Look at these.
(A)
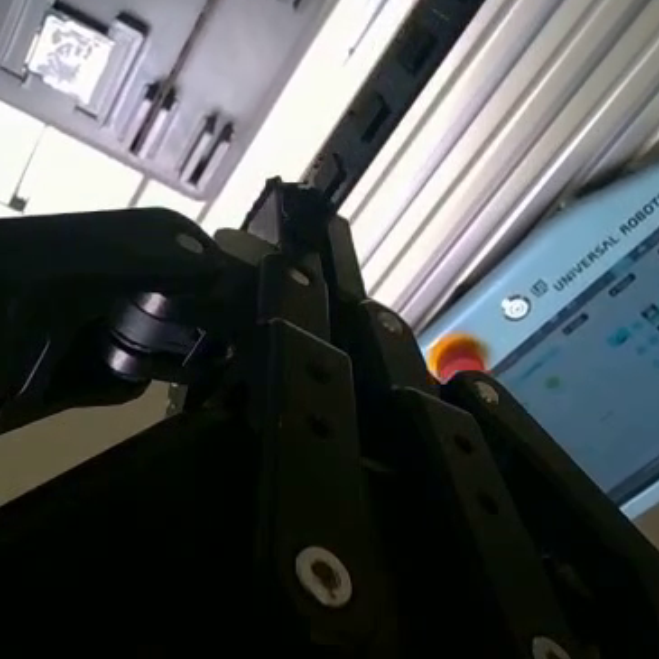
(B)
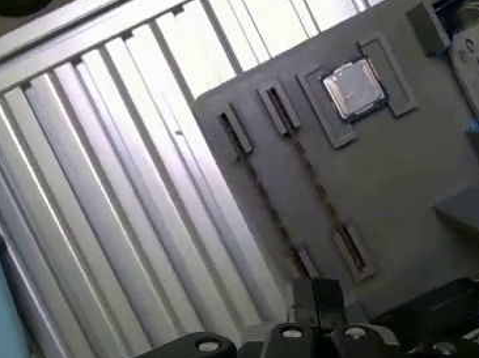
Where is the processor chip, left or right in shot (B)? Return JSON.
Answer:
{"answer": "right"}
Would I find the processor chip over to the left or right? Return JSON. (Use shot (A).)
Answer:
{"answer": "left"}
